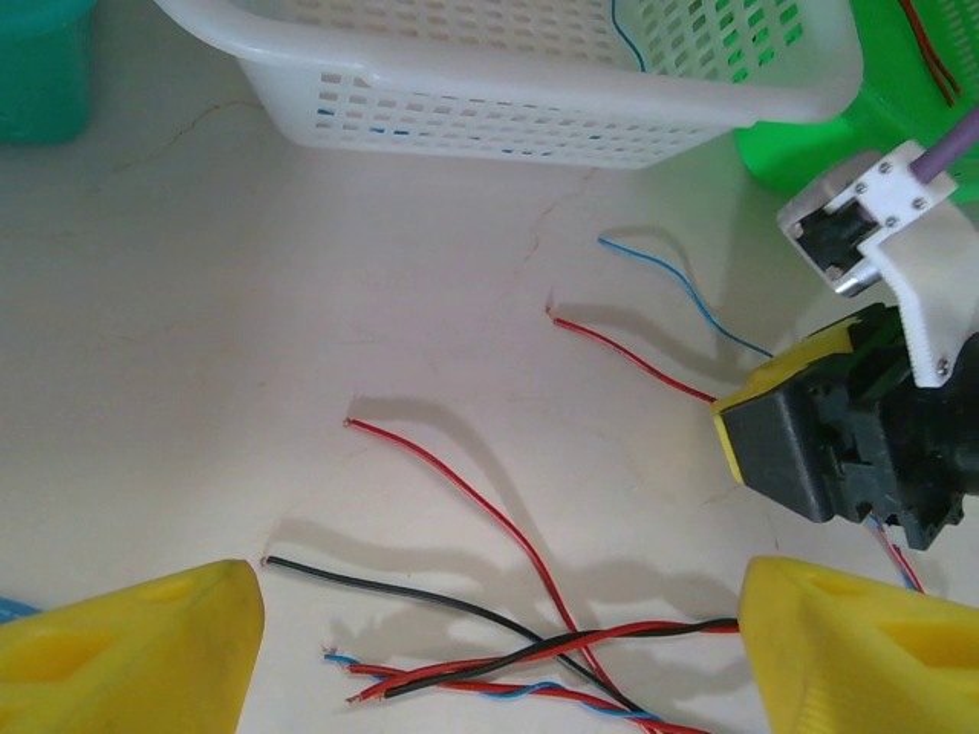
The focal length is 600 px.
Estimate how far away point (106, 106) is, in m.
0.251
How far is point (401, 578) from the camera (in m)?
0.239
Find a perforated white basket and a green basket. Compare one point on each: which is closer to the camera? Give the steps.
Perforated white basket: at (528, 80), depth ≈ 18.7 cm
Green basket: at (770, 149), depth ≈ 32.2 cm
Compare the depths: 18.7 < 32.2
Closer: perforated white basket
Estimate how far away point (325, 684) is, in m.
0.221
